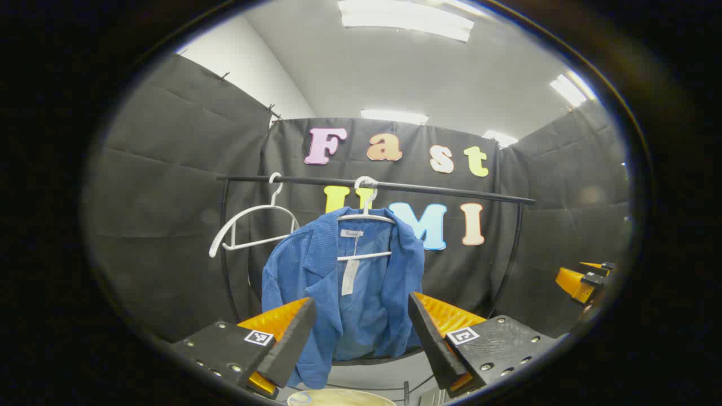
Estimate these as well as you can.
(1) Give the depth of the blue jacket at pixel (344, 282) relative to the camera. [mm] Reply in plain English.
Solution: Looking through the camera, the blue jacket at pixel (344, 282) is about 357 millimeters away.
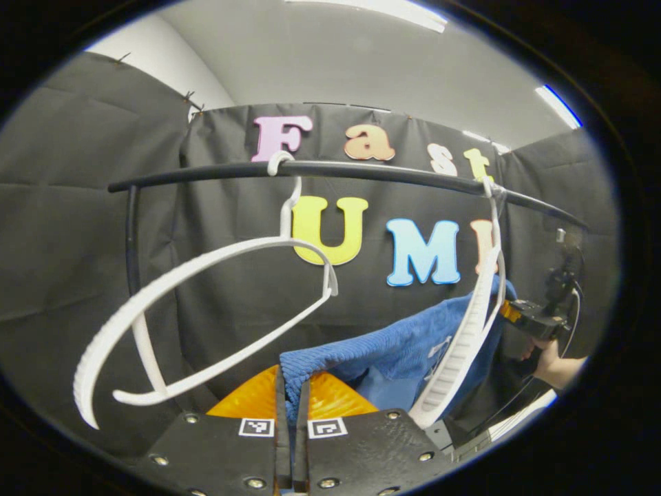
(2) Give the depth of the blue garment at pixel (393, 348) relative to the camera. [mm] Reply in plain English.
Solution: Looking through the camera, the blue garment at pixel (393, 348) is about 161 millimeters away.
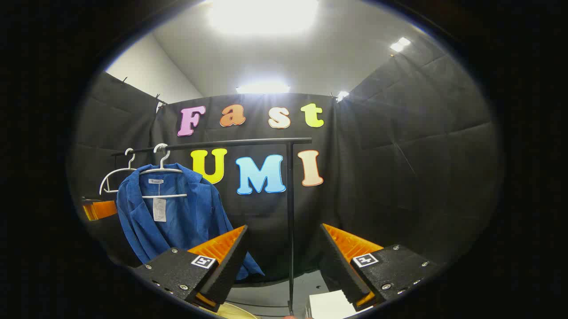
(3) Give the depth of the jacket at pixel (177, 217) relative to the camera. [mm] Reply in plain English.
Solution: Looking through the camera, the jacket at pixel (177, 217) is about 330 millimeters away.
